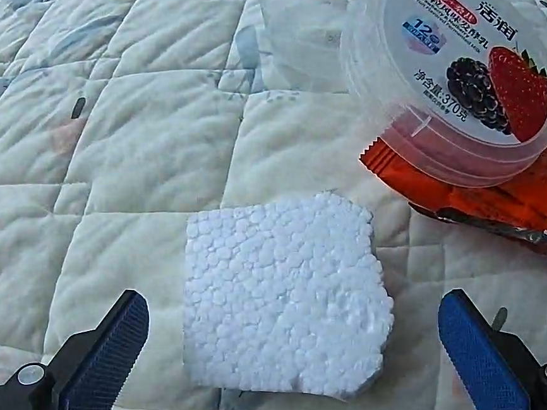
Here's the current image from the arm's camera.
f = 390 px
Which thirds line would the orange wrapper have to cross the centre of the frame to reach: right or left?
left

With pixel x increasing to the right, is the orange wrapper's x-coordinate minus the image centre's x positive or negative?
positive

